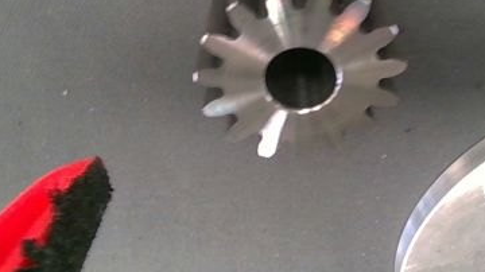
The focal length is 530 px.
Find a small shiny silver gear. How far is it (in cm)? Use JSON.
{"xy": [295, 66], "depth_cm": 11.1}
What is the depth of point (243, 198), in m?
0.15
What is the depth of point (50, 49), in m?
0.12
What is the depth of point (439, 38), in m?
0.13
